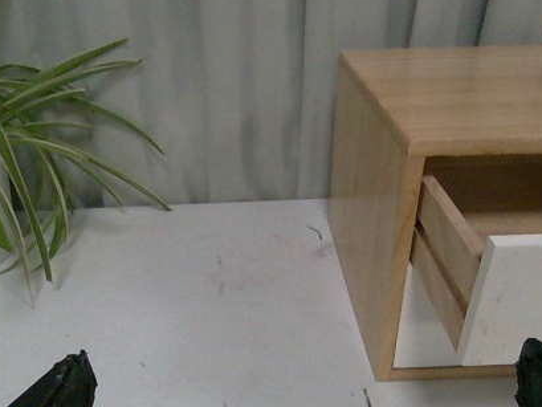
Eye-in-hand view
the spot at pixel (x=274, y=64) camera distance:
24 in
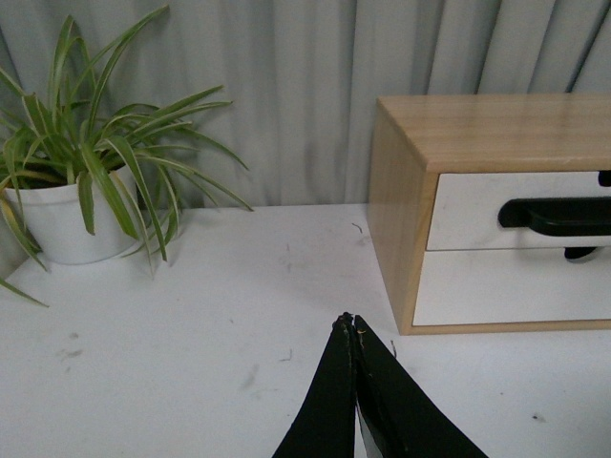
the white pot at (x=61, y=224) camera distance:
20 in
